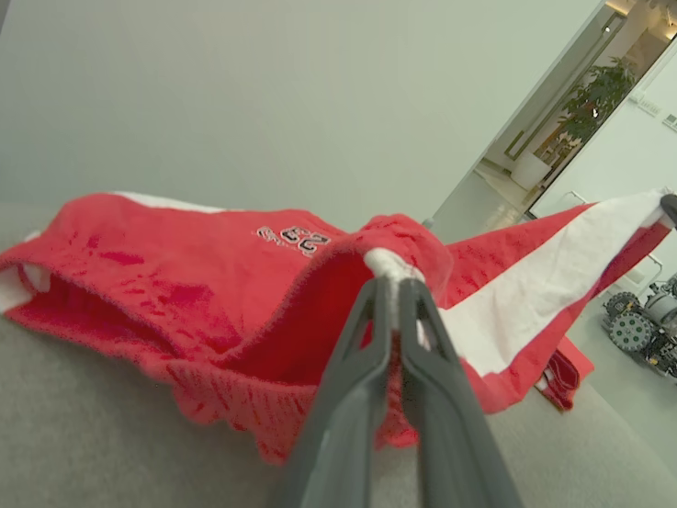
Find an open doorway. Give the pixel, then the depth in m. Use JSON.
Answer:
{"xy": [594, 100], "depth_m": 3.740}

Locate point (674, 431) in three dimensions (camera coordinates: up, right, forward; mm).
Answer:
(-802, 1517, 1838)

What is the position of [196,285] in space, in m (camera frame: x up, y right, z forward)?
(-0.014, -0.065, 0.213)

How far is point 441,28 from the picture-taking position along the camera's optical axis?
723mm

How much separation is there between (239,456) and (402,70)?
69.0 cm

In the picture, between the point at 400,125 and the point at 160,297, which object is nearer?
the point at 160,297

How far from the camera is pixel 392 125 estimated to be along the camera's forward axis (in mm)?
817

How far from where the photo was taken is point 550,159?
13.233 feet

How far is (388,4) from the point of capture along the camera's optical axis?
2.065 ft

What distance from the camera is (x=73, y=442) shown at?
154mm

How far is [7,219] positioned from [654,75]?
418.8 cm

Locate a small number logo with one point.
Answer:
(291, 237)

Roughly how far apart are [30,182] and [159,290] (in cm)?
43.5

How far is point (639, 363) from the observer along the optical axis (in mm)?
2280

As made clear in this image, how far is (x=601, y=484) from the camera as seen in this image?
0.32 m

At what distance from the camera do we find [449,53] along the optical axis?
77.2 cm

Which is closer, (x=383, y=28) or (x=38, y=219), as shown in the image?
(x=38, y=219)

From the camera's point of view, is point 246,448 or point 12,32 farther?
point 12,32

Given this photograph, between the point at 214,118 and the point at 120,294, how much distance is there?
46.7 cm
